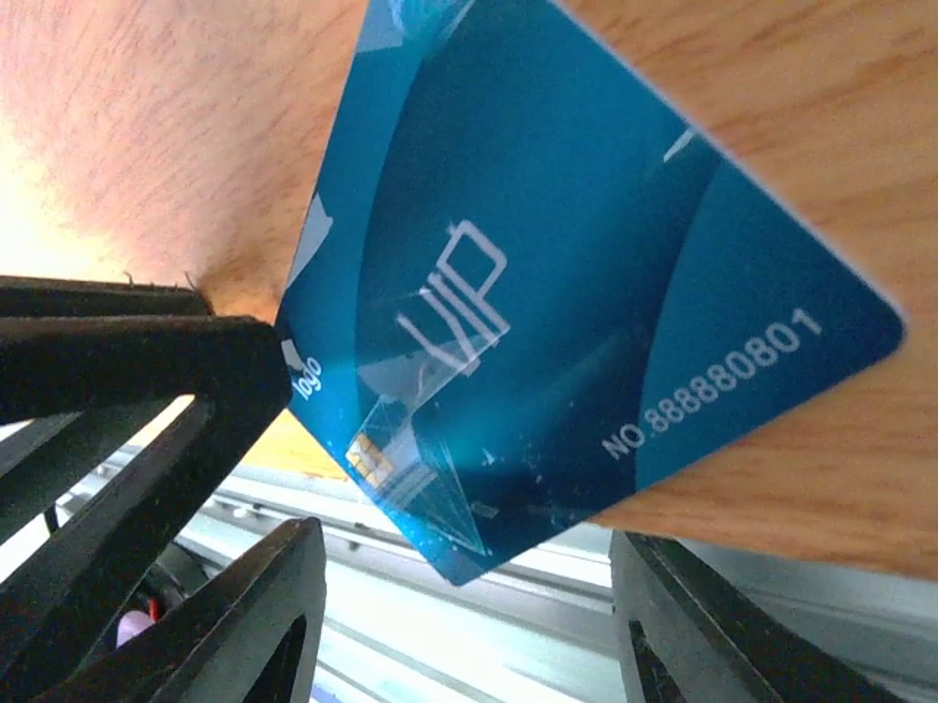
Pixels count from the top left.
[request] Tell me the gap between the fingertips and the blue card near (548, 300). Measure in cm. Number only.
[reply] 5.3
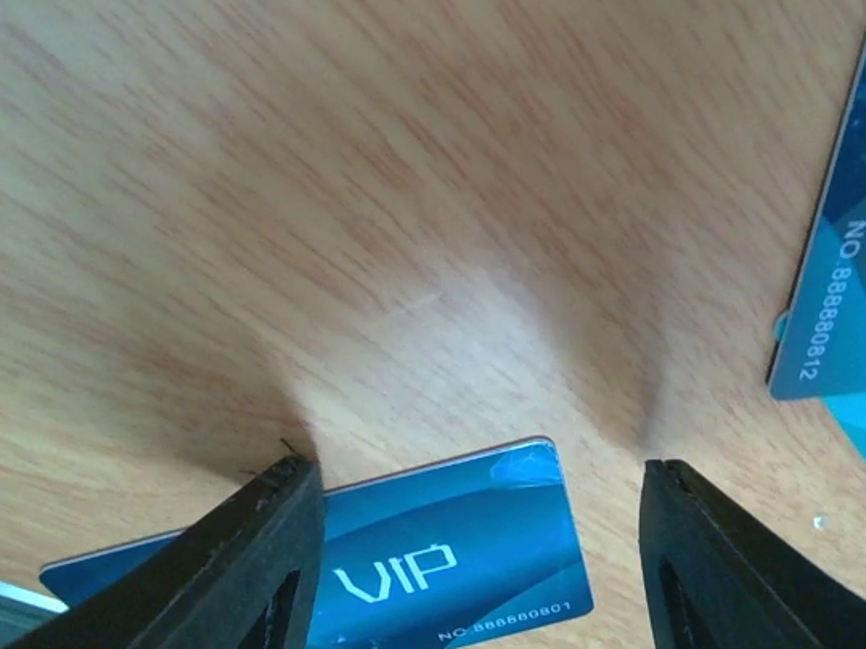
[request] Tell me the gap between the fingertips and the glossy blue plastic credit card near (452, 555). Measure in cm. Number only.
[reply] 2.2
